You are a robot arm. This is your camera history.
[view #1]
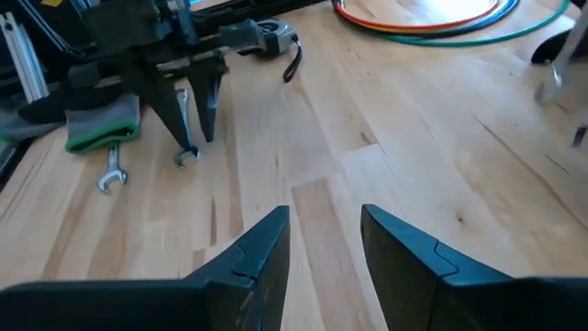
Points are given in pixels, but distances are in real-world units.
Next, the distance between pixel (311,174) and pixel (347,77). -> 14.2 centimeters
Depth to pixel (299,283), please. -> 20.1 centimeters
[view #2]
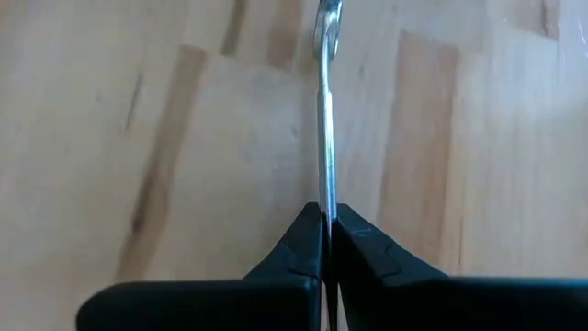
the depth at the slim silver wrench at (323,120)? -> 11.8 centimeters
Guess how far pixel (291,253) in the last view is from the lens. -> 6.9 centimeters
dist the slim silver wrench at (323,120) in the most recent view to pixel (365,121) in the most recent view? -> 1.8 centimeters
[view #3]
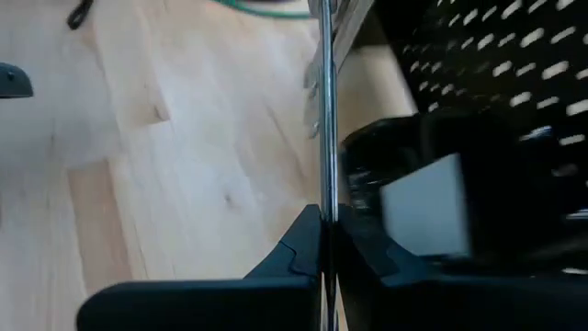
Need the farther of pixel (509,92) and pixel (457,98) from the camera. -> pixel (457,98)
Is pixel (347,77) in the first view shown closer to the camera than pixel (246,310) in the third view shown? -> nope
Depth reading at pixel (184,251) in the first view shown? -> 23.5 centimeters
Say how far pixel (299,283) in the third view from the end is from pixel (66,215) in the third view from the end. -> 24.6 centimeters
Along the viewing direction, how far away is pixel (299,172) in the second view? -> 11.3 centimeters
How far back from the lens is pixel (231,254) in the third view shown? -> 22.8 centimeters
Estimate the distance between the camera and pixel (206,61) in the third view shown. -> 30.5 centimeters
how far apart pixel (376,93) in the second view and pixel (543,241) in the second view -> 10.0 centimeters
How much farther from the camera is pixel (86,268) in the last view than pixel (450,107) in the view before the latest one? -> 7.8 centimeters
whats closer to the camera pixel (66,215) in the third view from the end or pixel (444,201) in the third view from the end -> pixel (444,201) in the third view from the end
